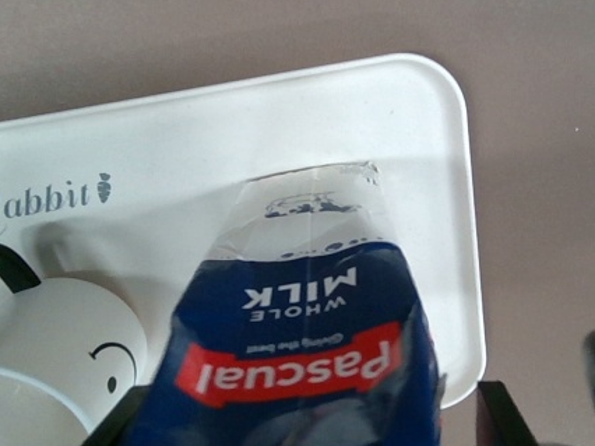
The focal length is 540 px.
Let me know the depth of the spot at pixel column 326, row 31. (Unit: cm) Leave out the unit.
26
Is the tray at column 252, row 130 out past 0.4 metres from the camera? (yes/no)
no
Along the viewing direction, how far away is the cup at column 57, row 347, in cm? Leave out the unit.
26
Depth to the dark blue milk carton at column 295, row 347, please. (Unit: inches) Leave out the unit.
5
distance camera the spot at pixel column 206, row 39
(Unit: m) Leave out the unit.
0.27
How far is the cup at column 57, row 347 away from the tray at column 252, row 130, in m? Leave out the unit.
0.14
